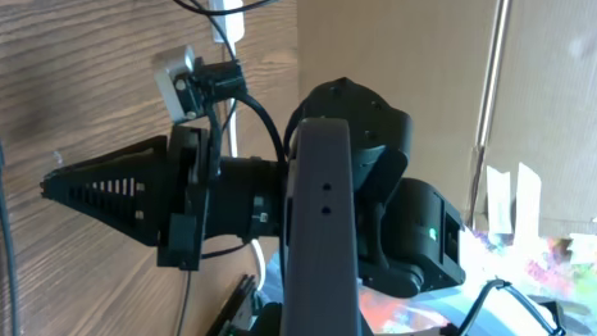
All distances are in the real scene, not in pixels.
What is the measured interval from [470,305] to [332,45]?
749mm

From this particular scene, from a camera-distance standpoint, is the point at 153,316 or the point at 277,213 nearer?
the point at 277,213

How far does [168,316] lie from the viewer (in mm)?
516

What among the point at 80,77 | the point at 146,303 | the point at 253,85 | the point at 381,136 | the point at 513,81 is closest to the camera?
the point at 381,136

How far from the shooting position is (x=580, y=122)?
0.889m

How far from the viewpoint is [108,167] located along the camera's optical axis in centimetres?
26.4

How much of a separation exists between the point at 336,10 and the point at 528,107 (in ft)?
1.550

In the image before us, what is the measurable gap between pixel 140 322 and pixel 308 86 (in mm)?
699

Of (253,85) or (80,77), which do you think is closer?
(80,77)

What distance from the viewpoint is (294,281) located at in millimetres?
76

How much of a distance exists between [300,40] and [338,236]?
37.55 inches

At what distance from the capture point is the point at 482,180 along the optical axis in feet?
3.244

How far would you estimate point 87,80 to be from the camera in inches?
14.13

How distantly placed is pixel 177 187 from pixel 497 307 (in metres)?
0.281

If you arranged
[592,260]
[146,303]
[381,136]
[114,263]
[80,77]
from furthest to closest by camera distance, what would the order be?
1. [592,260]
2. [146,303]
3. [114,263]
4. [80,77]
5. [381,136]

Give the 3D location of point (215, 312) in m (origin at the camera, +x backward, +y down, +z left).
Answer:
(-0.650, 0.227, 0.130)

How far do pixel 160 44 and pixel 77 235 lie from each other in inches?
8.75

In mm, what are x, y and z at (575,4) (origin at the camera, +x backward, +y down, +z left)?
(-819, -322, -546)

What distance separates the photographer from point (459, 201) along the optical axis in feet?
3.357

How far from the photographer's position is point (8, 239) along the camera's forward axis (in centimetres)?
29.2

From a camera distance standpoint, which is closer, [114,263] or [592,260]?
[114,263]

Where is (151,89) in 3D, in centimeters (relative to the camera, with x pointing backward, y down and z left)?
(-45.0, -8.5, 15.8)

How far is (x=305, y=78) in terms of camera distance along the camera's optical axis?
1.016 metres
